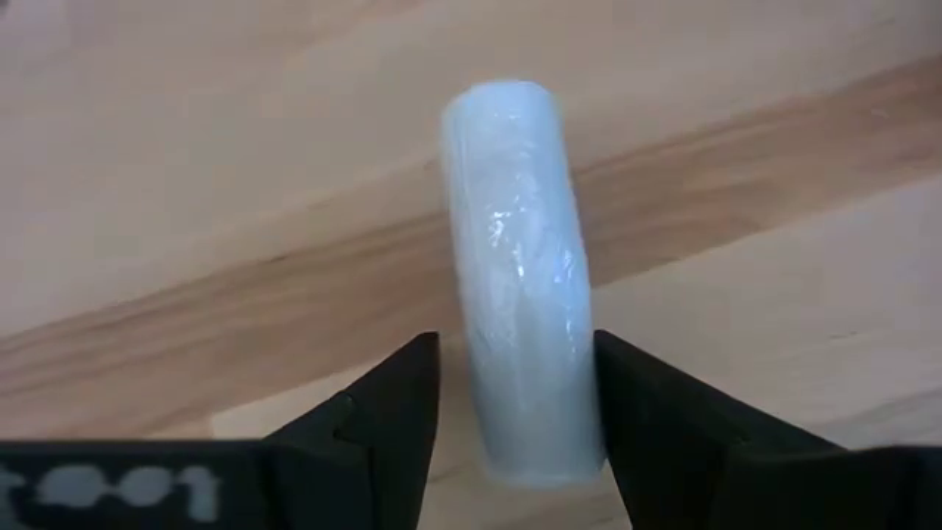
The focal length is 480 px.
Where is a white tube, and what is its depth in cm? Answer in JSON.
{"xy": [515, 221], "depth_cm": 9.5}
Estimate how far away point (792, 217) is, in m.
0.110
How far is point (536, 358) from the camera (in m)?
0.091
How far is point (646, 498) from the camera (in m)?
0.078
